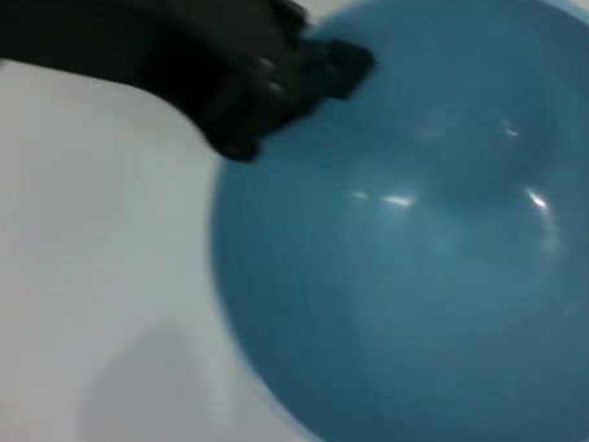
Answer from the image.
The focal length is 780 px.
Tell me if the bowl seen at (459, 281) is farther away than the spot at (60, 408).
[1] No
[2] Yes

[1]

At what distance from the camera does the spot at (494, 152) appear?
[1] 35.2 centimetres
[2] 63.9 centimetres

[1]

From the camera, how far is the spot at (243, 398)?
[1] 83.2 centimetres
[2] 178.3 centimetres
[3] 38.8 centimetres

[3]

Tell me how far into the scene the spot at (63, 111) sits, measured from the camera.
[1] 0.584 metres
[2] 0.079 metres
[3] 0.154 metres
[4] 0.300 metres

[1]

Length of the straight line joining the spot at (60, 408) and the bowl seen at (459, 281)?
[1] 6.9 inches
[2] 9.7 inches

[2]

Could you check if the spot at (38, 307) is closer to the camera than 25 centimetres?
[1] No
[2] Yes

[1]

